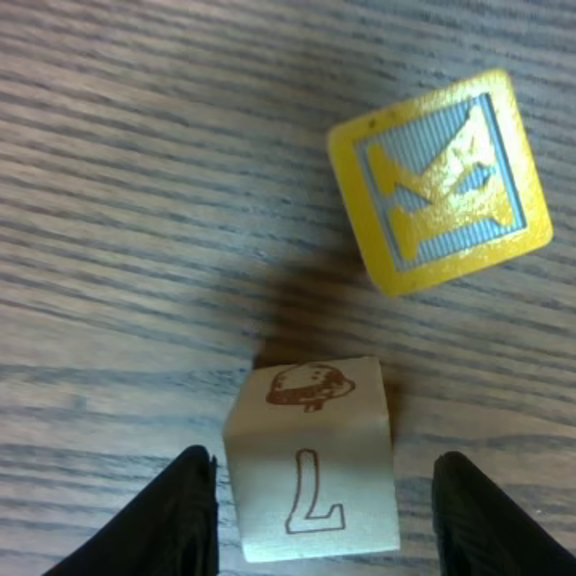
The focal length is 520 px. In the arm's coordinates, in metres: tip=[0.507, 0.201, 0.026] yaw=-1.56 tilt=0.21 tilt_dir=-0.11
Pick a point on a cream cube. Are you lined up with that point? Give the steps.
Cream cube: pixel (308, 439)
Going straight down, the gripper lands at: (336, 476)
Gap right in the picture ≈ -0.005 m
Gap up in the picture ≈ 0.010 m
Picture right, in the arm's axes = (cos(yaw), sin(yaw)) = (cos(-1.56), sin(-1.56)) = (0.011, -1.000)
Picture up, in the arm's axes = (-sin(yaw), cos(yaw)) = (1.000, 0.011)
Move = gap right · picture right + gap up · picture up = -0.005 · (0.011, -1.000) + 0.010 · (1.000, 0.011) = (0.010, 0.005) m
Goal = tip + move = (0.507, 0.201) + (0.010, 0.005) = (0.517, 0.206) m
Length of the move = √(0.010² + 0.005²) = 0.011 m
Lined up (within 0.02 m)? 0.011 < 0.02, so yes
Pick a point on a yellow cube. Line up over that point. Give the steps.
Yellow cube: pixel (432, 162)
Going straight down, the gripper lands at: (336, 476)
Gap right in the picture ≈ 0.016 m
Gap up in the picture ≈ 0.056 m
Picture right, in the arm's axes = (cos(yaw), sin(yaw)) = (cos(-1.56), sin(-1.56)) = (0.011, -1.000)
Picture up, in the arm's axes = (-sin(yaw), cos(yaw)) = (1.000, 0.011)
Move = gap right · picture right + gap up · picture up = 0.016 · (0.011, -1.000) + 0.056 · (1.000, 0.011) = (0.056, -0.015) m
Goal = tip + move = (0.507, 0.201) + (0.056, -0.015) = (0.563, 0.186) m
Length of the move = √(0.056² + (-0.015)²) = 0.058 m
Lined up to begin with (within 0.02 m)? 0.058 ≥ 0.02, so no
